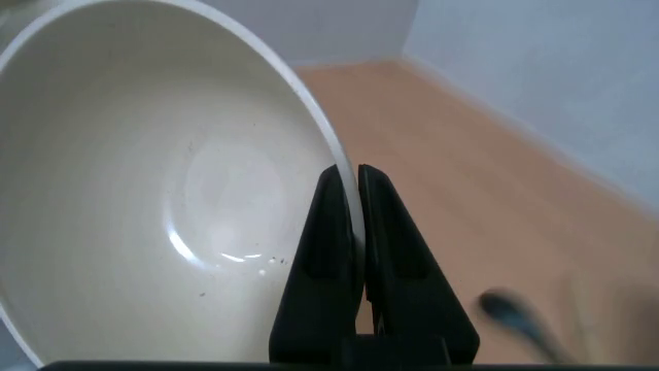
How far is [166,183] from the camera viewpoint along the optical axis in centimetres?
16.9

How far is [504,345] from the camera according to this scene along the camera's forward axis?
32.2 cm

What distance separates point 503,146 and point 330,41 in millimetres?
401

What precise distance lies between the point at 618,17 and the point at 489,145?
0.25 m

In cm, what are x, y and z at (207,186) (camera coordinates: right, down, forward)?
(-6.1, 0.1, 17.1)

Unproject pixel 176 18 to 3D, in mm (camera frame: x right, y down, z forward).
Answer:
(-50, -55, 110)

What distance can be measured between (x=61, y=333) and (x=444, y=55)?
2.639ft

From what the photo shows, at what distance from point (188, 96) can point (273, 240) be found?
78 millimetres

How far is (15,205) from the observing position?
135 millimetres

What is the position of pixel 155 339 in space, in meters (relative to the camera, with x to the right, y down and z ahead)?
(-0.079, 0.071, 0.153)

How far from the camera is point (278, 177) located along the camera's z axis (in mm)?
161

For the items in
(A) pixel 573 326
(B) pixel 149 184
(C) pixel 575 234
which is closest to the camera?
(B) pixel 149 184

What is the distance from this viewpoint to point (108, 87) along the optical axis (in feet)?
0.46

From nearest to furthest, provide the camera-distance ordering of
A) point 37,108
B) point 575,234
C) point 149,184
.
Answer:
1. point 37,108
2. point 149,184
3. point 575,234

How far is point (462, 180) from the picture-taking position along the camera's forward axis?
0.51 metres

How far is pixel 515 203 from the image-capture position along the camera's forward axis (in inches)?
19.01

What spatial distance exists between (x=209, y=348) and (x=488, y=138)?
1.876ft

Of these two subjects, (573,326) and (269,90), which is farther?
(573,326)

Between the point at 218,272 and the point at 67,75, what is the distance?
10.7 cm

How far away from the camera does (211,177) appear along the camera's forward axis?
0.17 m

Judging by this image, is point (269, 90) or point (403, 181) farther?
point (403, 181)

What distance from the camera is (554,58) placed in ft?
1.90

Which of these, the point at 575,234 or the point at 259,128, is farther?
the point at 575,234
